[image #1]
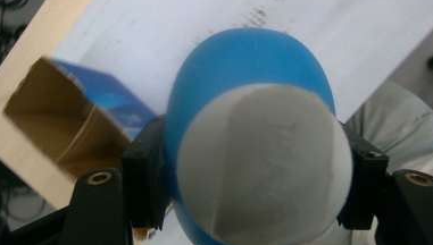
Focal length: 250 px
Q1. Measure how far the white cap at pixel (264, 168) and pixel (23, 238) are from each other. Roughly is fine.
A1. I'd say 65 mm.

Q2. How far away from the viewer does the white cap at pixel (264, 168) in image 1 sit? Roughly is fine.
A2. Somewhere near 63 mm.

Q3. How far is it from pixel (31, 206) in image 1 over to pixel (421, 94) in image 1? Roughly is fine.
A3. Around 1851 mm, point to point.

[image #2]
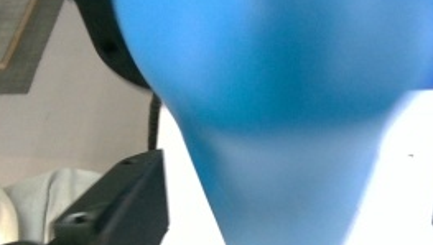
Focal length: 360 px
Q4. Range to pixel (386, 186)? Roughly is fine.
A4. That's 318 mm.

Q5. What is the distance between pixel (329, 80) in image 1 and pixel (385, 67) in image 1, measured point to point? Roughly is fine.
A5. Just about 94 mm.

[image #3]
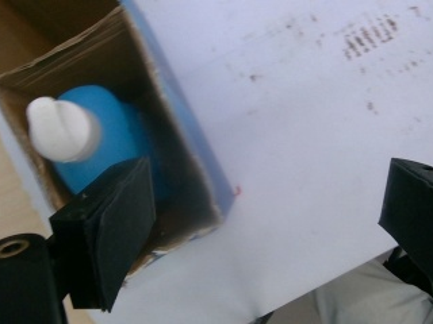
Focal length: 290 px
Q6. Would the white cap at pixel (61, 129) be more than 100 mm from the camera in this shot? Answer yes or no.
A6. yes

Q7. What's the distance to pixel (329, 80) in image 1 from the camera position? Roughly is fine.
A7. The depth is 427 mm.

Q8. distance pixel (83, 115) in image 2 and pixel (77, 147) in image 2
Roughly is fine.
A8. Close to 122 mm.

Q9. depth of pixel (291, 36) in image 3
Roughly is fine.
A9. Pixel (291, 36) in image 3 sits about 342 mm away.

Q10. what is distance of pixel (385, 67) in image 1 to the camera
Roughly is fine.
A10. That's 416 mm.

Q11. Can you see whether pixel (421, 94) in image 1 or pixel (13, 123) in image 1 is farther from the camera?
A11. That's pixel (421, 94) in image 1.

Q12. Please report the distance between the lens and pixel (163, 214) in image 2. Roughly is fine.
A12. Looks like 102 mm.

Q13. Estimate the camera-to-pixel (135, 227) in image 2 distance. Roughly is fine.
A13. Roughly 82 mm from the viewpoint.

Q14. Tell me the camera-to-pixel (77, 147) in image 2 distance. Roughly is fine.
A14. It's roughly 1188 mm from the lens.

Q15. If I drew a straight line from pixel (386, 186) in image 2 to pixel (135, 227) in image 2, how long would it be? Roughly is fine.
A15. 299 mm

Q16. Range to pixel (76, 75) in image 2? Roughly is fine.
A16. I'd estimate 1374 mm.

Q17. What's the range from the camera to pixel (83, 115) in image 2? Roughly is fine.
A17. 1260 mm, roughly.

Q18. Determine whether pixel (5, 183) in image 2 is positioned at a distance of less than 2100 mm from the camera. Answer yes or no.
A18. yes

